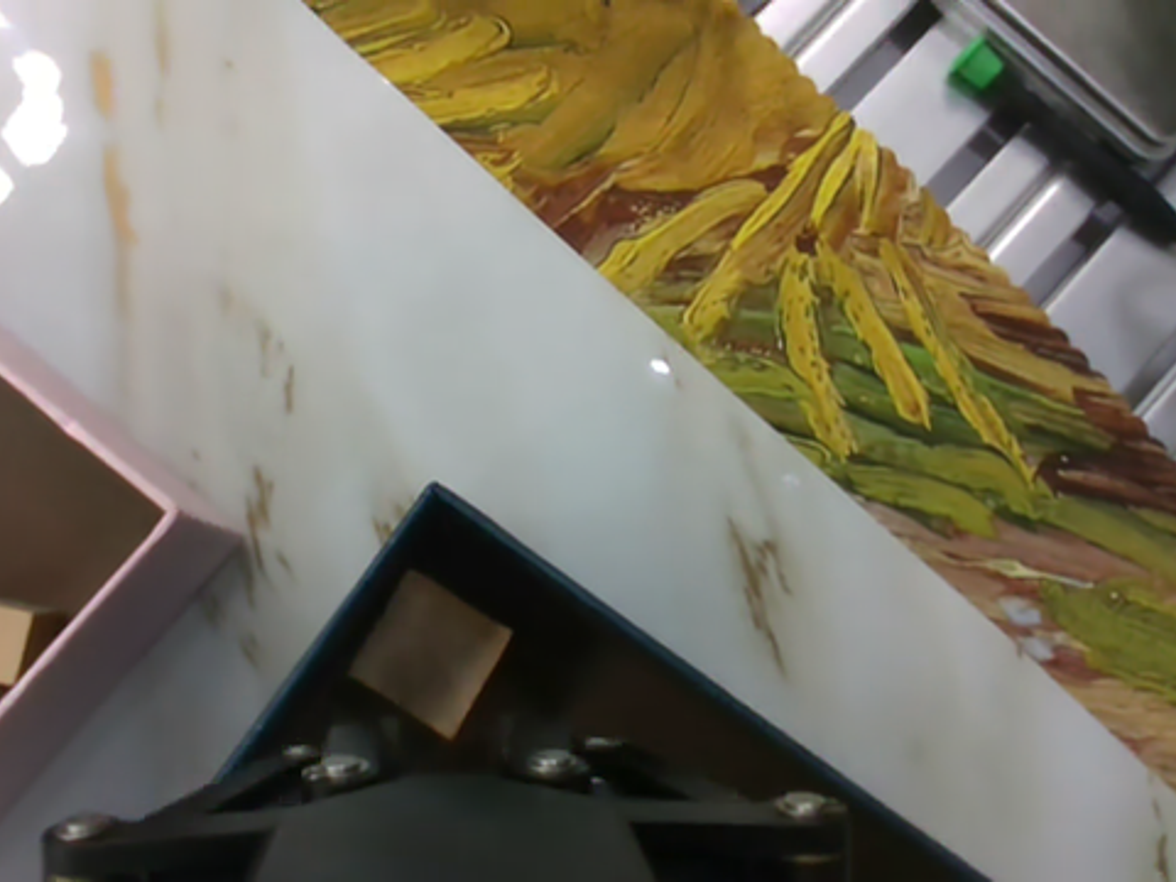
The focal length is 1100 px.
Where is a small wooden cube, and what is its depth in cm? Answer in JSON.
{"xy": [429, 657], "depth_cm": 28.9}
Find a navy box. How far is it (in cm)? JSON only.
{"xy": [562, 652], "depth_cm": 29.9}
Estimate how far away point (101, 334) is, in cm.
31.6
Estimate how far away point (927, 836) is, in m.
0.283
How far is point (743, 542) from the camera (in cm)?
30.7
